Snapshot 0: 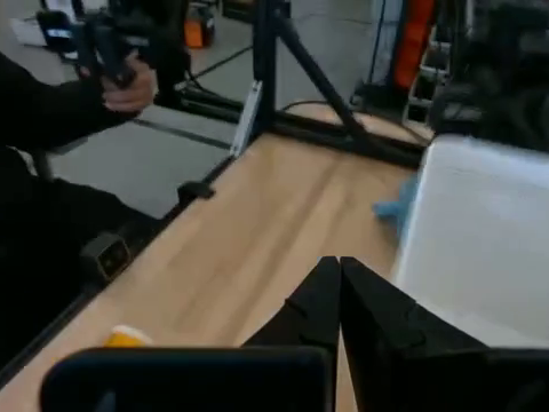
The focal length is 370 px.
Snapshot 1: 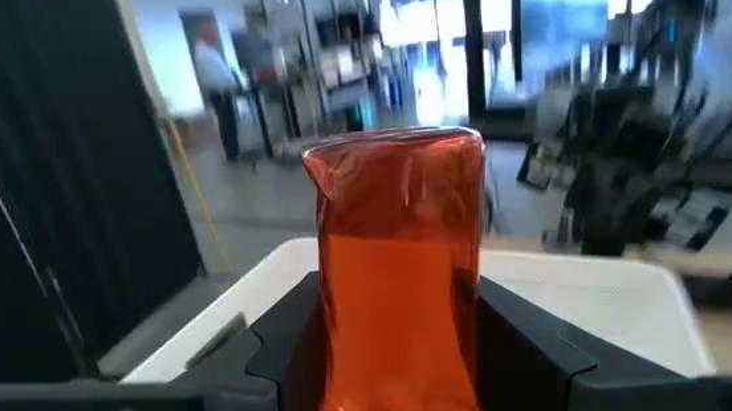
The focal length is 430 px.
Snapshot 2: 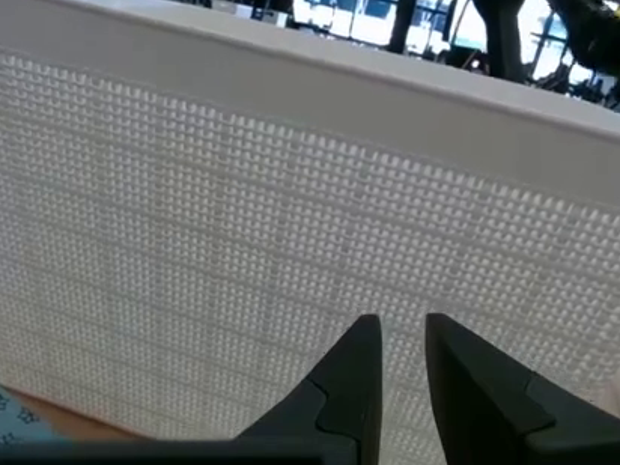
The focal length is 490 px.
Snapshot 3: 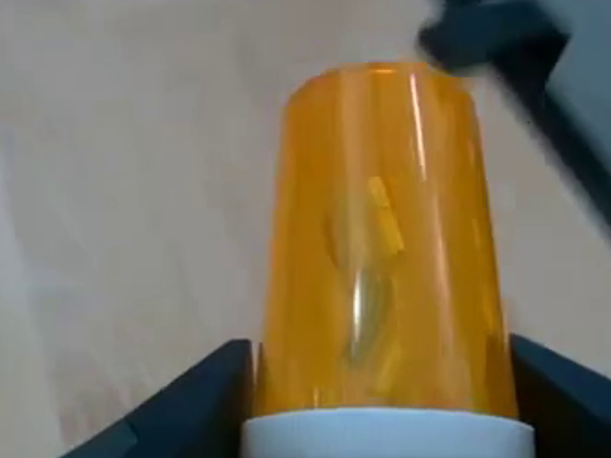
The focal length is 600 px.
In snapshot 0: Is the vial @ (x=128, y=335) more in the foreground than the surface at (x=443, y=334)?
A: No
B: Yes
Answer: A: No
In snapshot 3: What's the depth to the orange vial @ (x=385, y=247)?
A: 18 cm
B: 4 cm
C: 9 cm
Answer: C: 9 cm
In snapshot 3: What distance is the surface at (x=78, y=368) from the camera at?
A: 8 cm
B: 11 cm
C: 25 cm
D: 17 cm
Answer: D: 17 cm
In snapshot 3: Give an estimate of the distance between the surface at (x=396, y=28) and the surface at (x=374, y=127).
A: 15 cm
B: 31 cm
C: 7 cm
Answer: A: 15 cm
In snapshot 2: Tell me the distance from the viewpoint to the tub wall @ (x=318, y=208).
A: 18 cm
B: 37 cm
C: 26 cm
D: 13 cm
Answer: A: 18 cm
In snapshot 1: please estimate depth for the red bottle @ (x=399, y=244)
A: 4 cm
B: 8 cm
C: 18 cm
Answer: B: 8 cm
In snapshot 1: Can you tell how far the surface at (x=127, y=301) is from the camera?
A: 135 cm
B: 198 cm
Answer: B: 198 cm
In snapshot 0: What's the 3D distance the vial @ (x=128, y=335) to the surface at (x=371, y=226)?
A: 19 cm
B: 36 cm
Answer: B: 36 cm
